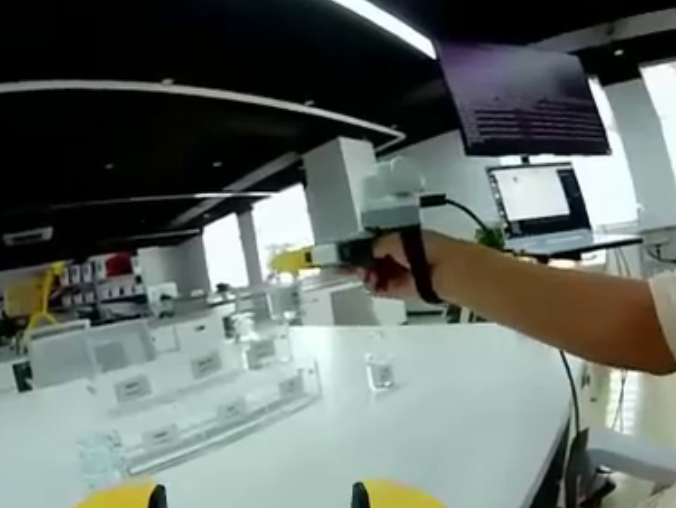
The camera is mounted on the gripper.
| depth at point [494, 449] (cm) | 33 |
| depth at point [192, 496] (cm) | 31 |
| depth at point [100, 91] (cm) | 259 |
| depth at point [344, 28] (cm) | 290 |
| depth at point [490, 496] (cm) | 25 |
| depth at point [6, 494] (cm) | 26 |
